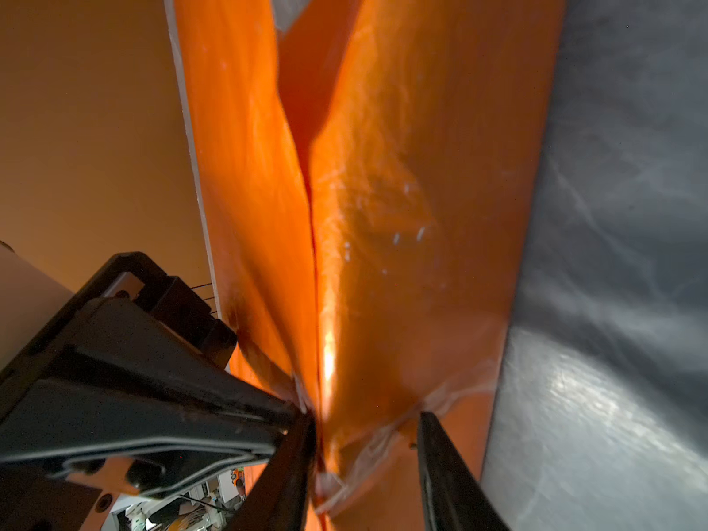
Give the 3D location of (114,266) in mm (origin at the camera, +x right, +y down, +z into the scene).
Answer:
(-109, 0, 140)

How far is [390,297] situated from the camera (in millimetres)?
68

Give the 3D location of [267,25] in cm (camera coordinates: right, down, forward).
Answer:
(-1.8, -4.6, 6.1)

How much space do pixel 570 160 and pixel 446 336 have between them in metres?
0.062

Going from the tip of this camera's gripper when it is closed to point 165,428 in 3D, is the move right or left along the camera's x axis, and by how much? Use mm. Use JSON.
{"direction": "left", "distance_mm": 62}

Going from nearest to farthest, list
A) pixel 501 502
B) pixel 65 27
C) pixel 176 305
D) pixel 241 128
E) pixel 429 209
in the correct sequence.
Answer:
pixel 429 209 → pixel 241 128 → pixel 501 502 → pixel 176 305 → pixel 65 27

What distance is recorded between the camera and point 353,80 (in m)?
0.050

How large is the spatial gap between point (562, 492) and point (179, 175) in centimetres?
74.4

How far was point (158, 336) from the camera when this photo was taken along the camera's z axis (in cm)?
10.8

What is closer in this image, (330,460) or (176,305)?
(330,460)

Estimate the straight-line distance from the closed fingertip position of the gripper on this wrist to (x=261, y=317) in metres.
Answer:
0.056

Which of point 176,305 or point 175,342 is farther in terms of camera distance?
point 176,305

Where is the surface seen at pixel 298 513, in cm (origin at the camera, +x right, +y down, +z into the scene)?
(-1.4, 5.9, 7.8)

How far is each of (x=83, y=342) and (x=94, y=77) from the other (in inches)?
26.62

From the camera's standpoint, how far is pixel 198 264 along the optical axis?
70.6 cm

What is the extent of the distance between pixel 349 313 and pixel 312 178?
1.09 inches

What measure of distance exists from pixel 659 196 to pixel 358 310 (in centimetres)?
8.2

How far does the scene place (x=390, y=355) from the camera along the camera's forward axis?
7.5cm

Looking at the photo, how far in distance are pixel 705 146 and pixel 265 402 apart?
0.430ft

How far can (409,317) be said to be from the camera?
0.074m

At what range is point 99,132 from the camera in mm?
570

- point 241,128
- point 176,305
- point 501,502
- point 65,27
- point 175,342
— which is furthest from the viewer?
point 65,27

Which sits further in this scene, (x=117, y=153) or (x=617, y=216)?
(x=117, y=153)

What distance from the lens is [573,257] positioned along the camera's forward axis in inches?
3.59

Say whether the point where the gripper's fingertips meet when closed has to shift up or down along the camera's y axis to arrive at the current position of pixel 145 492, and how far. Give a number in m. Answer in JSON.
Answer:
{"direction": "down", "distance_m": 0.039}

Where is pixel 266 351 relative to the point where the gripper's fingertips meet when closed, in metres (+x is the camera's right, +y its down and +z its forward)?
(-0.040, -0.016, 0.029)

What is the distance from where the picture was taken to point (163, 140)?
61.9 cm
